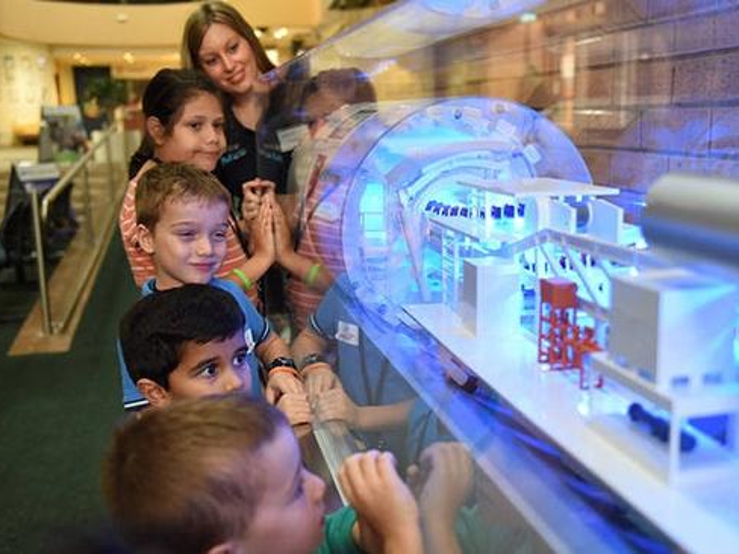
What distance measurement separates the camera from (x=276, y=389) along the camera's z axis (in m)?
1.53

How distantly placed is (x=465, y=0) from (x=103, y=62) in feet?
80.0

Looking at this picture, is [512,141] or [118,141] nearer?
[512,141]

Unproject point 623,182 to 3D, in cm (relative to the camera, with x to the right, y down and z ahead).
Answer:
(60, -23, 184)

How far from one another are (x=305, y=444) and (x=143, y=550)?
459 millimetres

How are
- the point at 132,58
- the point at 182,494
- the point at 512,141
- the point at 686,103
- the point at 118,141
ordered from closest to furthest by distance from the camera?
the point at 182,494 < the point at 512,141 < the point at 686,103 < the point at 118,141 < the point at 132,58

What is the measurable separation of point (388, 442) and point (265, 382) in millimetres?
592

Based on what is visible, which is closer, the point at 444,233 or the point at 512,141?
the point at 444,233

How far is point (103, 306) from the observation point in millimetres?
6147

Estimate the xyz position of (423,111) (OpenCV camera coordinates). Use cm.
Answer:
(10, -32, 151)

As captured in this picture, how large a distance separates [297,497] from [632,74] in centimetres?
162

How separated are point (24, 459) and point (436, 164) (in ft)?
9.12

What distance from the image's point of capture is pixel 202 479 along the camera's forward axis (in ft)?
2.75

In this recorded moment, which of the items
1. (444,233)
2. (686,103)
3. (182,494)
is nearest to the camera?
(182,494)

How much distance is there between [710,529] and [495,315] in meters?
0.48

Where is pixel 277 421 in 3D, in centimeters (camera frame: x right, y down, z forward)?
(-11, 17, 94)

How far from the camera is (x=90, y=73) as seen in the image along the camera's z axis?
78.9ft

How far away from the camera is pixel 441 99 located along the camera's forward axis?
1657 mm

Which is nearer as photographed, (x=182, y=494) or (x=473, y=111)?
(x=182, y=494)

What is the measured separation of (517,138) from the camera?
1.44 metres

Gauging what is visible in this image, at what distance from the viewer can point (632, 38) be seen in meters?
2.07

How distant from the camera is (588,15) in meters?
2.17

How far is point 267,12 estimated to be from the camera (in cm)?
1617
